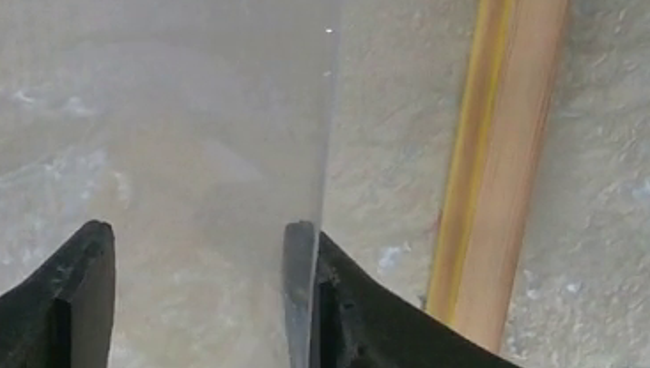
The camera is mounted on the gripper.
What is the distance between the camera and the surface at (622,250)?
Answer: ~241 millimeters
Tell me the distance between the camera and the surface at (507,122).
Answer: ~233 millimeters
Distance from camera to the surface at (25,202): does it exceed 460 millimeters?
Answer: Nope
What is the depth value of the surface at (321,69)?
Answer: ~232 millimeters
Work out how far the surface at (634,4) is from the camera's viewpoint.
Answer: ~224 millimeters
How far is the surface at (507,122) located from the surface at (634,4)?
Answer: ~46 millimeters
